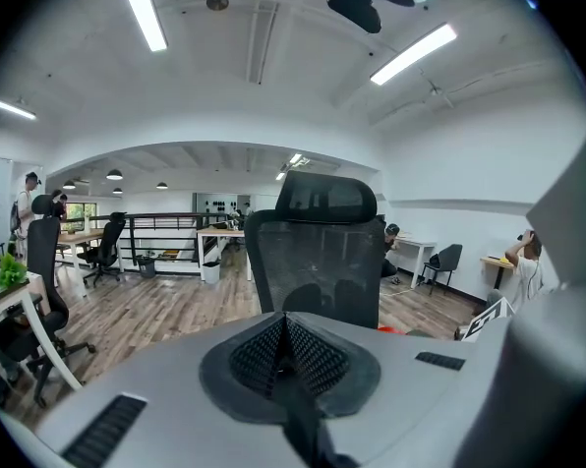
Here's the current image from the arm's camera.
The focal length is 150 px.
the spot at (236, 179) depth value (metres)	4.33
farther target (the spot at (198, 292), the spot at (249, 270))	spot at (249, 270)
the spot at (249, 270) / the spot at (236, 179) distance (metres)	3.30
camera range to the spot at (162, 267) (metres)	1.95
Distance (the spot at (267, 125), the spot at (162, 267)) (metres)	2.98
farther from camera (the spot at (267, 125) vs the spot at (309, 201))	spot at (267, 125)
the spot at (204, 115) depth estimate (metres)	1.83
